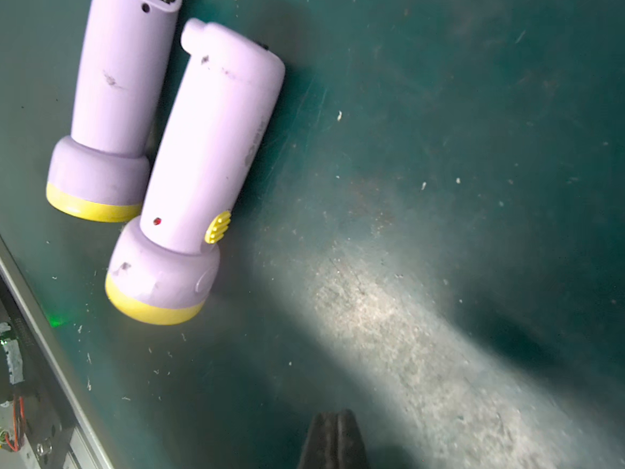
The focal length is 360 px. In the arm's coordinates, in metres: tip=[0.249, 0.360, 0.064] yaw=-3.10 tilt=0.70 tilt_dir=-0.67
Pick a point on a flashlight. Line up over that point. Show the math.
Flashlight: at (165, 261)
Spot straight below the gripper: (403, 367)
Error right in the image ≈ -0.094 m
Error up in the image ≈ 0.035 m
Image right, in the arm's axes = (cos(yaw), sin(yaw)) = (cos(-3.10), sin(-3.10)) = (-0.999, -0.042)
Image up, in the arm's axes = (-sin(yaw), cos(yaw)) = (0.042, -0.999)
Move = error right * image right + error up * image up = -0.094 * (-0.999, -0.042) + 0.035 * (0.042, -0.999) = (0.095, -0.031) m
Goal = tip + move = (0.249, 0.360) + (0.095, -0.031) = (0.344, 0.329) m
Length of the move = sqrt(0.095^2 + (-0.031)^2) = 0.100 m
Already lined up (within 0.02 m)? 0.100 >= 0.02, so no
